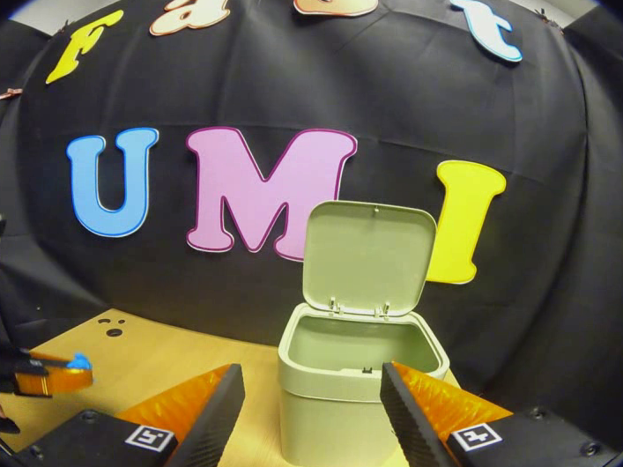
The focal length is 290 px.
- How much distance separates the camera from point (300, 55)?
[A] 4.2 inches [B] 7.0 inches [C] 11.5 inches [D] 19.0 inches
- D
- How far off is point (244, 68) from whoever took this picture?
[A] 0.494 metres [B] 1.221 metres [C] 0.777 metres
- A
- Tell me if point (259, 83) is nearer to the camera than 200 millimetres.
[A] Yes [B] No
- B
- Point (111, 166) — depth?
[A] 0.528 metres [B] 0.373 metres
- A
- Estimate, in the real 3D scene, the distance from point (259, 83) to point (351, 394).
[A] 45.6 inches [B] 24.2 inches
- B
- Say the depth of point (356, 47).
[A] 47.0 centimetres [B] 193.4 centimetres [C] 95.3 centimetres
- A
